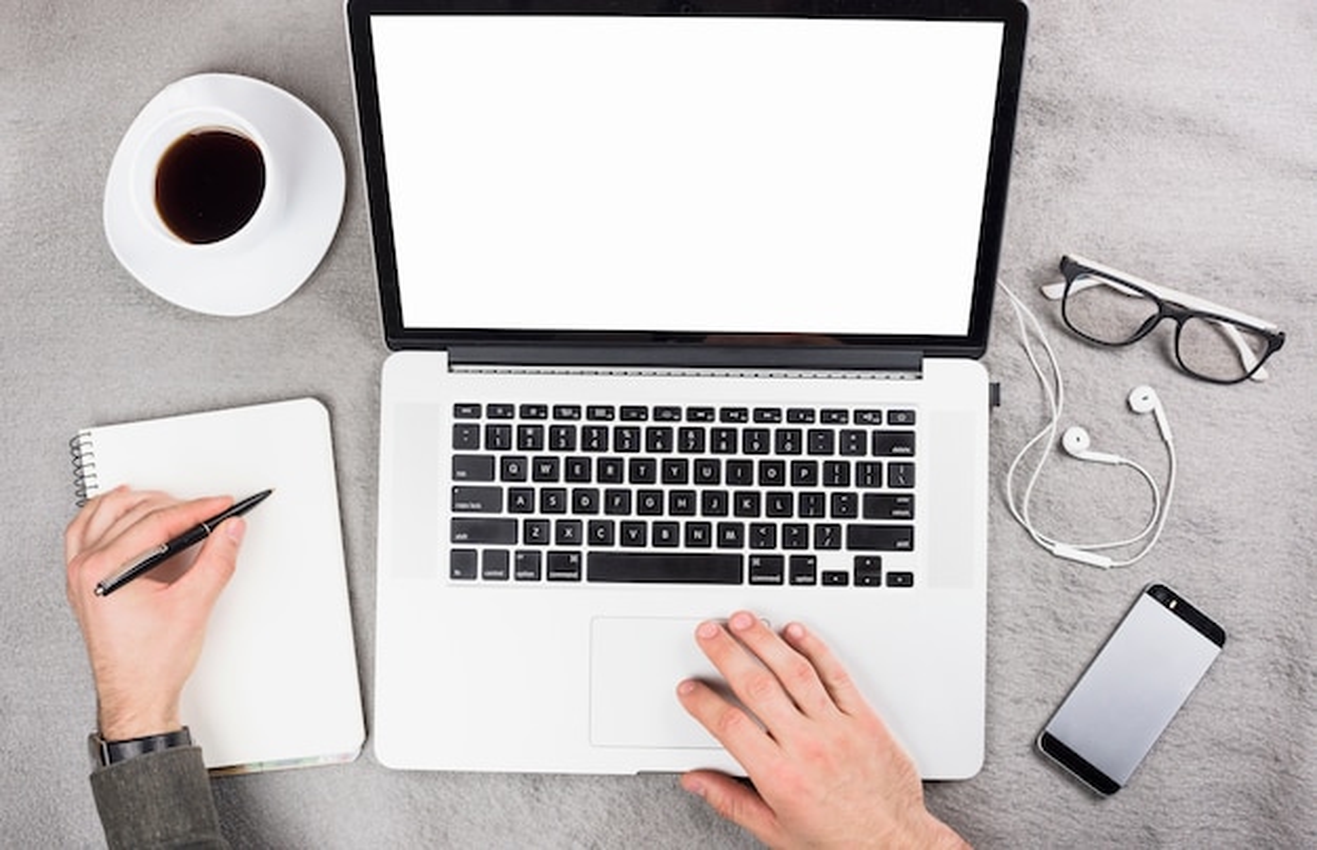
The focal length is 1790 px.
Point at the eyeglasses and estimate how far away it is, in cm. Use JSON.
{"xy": [1153, 304], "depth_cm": 109.2}
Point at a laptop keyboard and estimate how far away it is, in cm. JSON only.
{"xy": [680, 493], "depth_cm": 104.5}
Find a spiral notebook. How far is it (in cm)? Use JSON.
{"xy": [274, 583], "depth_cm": 106.5}
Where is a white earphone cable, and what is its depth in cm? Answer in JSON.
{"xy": [1050, 440], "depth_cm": 108.2}
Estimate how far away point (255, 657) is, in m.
1.063
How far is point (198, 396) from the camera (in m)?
1.092
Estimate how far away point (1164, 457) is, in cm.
108.4
